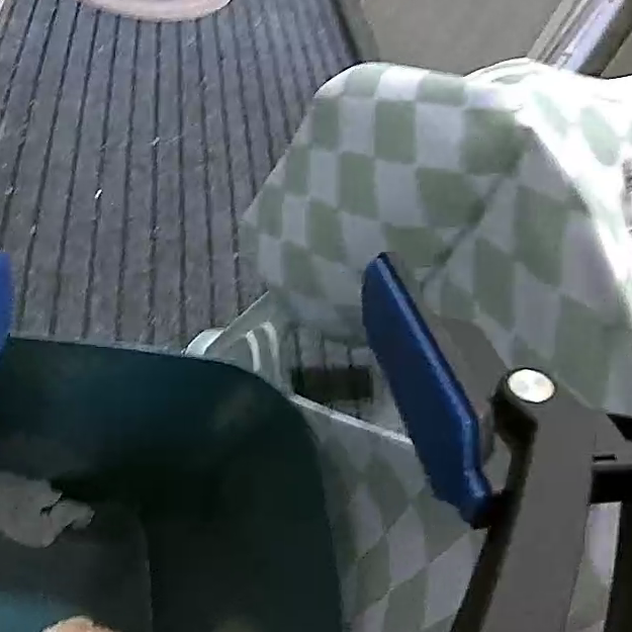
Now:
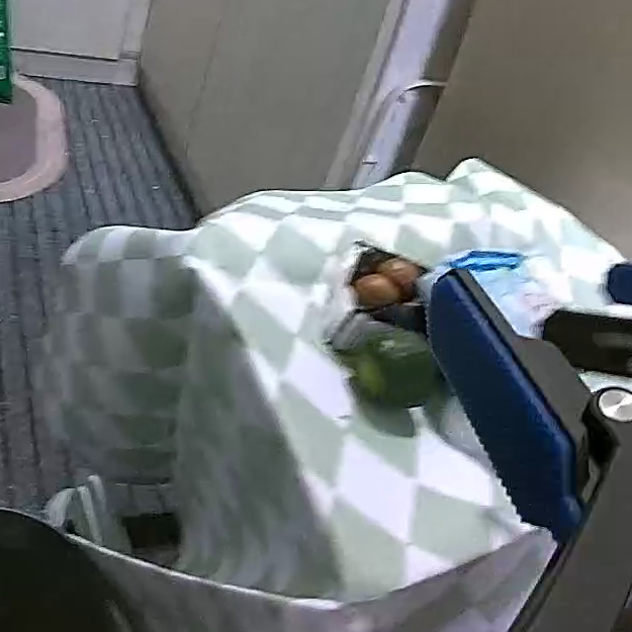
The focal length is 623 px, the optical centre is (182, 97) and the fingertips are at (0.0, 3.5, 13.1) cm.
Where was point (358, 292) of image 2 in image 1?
out of view
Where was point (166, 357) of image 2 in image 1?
[455, 214]
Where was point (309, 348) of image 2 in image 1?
[626, 232]
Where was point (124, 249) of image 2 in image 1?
[417, 91]
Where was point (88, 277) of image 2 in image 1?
[360, 114]
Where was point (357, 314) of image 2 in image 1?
out of view
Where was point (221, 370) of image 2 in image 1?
[547, 239]
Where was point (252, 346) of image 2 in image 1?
[598, 220]
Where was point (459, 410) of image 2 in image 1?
out of view
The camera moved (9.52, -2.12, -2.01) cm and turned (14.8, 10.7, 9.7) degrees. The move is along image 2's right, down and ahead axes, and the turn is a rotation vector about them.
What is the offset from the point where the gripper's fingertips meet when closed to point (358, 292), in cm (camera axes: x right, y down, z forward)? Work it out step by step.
Match in image 1: out of view, so can't triangulate
Depth by eye ≈ 23.9 cm
Right of the camera ≈ 7.2 cm
Down from the camera ≈ 8.0 cm
From the fingertips = (right, down, depth) - fingertips = (7.2, 8.0, 23.9) - (0.0, 3.5, 13.1) = (7.2, 4.5, 10.8) cm
Would the fingertips close on that exact spot? no
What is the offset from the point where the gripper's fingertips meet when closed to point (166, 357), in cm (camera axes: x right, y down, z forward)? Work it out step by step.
Match in image 1: (455, 214)
Lens distortion: too large to triangulate
Depth by eye ≈ 27.7 cm
Right of the camera ≈ -0.8 cm
Down from the camera ≈ 12.3 cm
From the fingertips = (right, down, depth) - fingertips = (-0.8, 12.3, 27.7) - (0.0, 3.5, 13.1) = (-0.8, 8.8, 14.6) cm
Would the fingertips close on that exact spot? no
